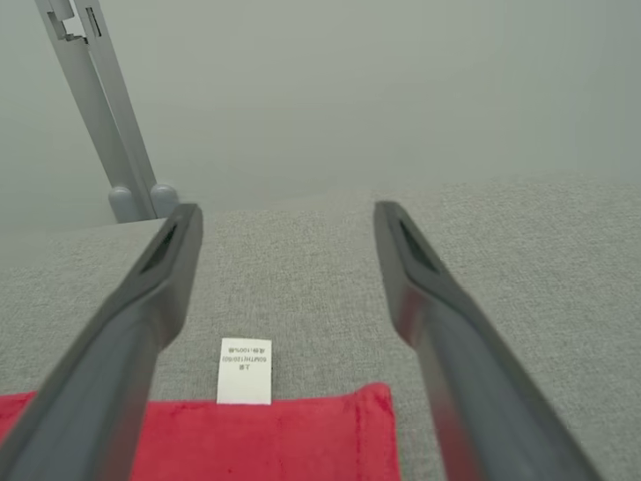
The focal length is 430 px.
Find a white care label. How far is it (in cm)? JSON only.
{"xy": [246, 352], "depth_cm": 22.5}
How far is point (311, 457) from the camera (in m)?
0.185
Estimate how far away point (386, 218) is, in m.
0.099
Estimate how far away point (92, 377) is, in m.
0.063
